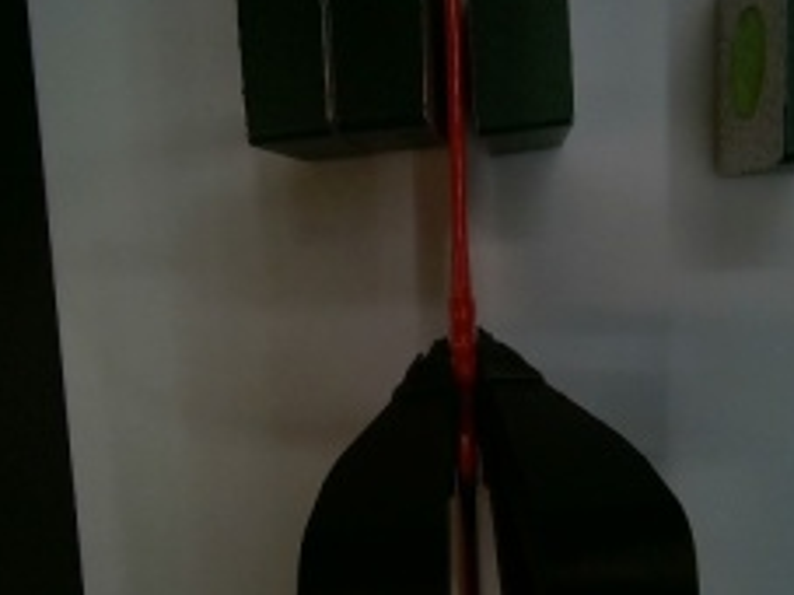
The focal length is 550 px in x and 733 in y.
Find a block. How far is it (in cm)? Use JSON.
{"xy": [519, 36], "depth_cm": 10.5}
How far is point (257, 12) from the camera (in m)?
0.109
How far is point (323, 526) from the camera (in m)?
0.074
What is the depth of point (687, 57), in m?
0.137
